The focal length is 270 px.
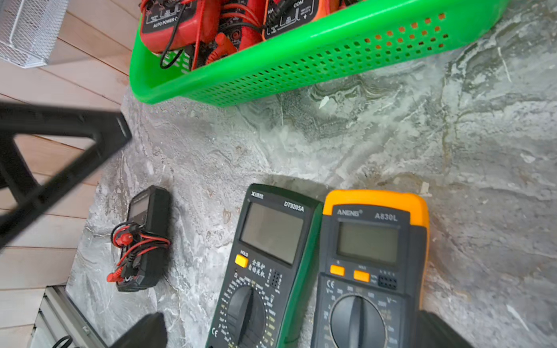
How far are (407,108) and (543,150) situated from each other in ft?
0.290

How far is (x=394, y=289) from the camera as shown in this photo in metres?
0.159

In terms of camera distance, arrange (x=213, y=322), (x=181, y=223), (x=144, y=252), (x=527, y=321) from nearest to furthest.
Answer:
1. (x=527, y=321)
2. (x=213, y=322)
3. (x=144, y=252)
4. (x=181, y=223)

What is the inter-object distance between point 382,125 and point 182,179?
27.6 centimetres

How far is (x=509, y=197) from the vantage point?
159 millimetres

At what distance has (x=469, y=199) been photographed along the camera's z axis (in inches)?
6.77

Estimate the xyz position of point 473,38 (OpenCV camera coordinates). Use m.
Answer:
(0.136, -0.088, 0.181)

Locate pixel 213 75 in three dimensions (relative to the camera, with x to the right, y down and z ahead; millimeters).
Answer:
(-50, -71, 212)

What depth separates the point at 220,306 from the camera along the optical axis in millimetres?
247

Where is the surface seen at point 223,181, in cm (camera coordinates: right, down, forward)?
(-6.6, 0.8, 32.8)

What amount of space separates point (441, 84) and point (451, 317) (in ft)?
0.503

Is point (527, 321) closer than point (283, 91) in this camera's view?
Yes

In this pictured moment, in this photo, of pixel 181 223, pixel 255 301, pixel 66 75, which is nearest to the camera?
pixel 255 301

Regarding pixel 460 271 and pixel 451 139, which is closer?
pixel 460 271

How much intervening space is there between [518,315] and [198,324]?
280mm

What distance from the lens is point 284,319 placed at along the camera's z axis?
203 mm

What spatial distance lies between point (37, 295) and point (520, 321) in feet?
2.572

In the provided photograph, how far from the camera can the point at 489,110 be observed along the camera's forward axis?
176 millimetres

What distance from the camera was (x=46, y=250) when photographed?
22.76 inches

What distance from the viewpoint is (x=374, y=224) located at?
17.6cm

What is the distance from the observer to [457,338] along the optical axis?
7.5 centimetres

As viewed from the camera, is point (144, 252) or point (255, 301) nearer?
point (255, 301)

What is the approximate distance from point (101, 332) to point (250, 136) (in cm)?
36.6
